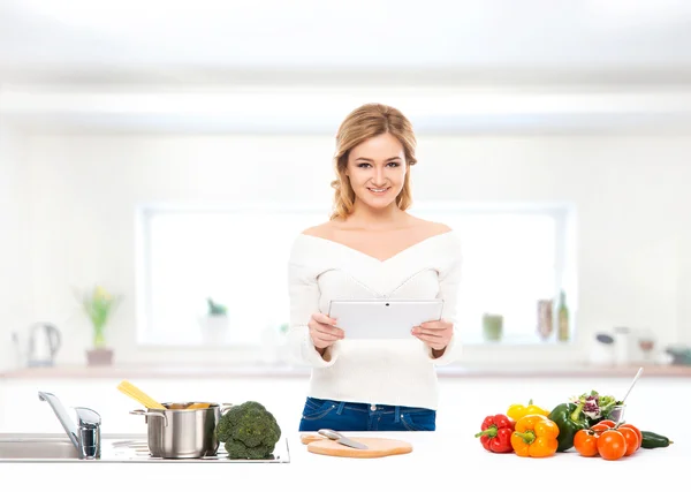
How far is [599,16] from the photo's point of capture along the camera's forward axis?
396cm

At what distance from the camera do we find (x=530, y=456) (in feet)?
7.02

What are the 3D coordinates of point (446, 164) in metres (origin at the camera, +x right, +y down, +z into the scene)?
(0.62, -0.51, 5.62)

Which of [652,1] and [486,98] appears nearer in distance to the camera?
[652,1]

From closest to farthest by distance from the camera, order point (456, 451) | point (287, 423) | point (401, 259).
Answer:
1. point (456, 451)
2. point (401, 259)
3. point (287, 423)

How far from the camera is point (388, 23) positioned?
4.04 m

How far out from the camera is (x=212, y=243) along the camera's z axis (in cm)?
596

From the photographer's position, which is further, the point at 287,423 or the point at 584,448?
the point at 287,423

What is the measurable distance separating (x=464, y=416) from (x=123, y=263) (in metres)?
2.29

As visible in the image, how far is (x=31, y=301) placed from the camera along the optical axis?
563 centimetres

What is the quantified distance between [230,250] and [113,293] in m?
0.81

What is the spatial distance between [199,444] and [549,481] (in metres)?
0.81

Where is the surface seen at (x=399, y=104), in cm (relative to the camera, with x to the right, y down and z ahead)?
(29, -78, 497)

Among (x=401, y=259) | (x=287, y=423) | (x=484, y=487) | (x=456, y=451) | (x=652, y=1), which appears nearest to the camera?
(x=484, y=487)

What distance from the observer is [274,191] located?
18.4 feet

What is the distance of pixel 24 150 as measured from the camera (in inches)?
219

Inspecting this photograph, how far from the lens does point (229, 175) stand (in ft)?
18.4

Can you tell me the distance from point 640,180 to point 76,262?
3.54 meters

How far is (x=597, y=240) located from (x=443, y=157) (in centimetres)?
109

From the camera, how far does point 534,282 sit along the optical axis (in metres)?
5.98

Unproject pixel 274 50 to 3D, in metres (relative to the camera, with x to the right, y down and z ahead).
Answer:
(-0.35, -0.97, 4.49)

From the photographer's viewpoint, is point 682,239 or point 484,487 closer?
point 484,487

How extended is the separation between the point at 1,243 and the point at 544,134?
3.28 metres
